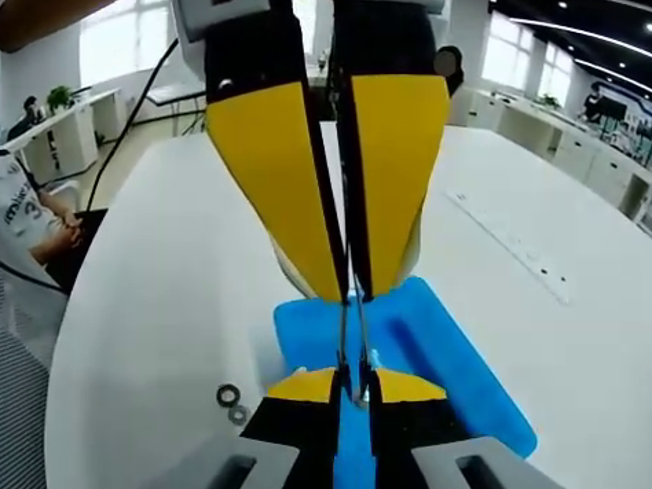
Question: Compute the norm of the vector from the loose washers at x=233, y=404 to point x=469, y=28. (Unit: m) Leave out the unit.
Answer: 5.138

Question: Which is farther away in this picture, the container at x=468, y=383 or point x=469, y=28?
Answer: point x=469, y=28

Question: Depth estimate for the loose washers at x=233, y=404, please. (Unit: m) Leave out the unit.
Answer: 0.187

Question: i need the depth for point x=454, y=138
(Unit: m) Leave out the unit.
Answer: 0.775

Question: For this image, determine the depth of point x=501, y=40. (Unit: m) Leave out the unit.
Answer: 3.479

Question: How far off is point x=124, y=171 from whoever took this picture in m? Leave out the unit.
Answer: 2.337

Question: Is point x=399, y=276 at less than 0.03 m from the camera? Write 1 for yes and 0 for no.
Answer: 0

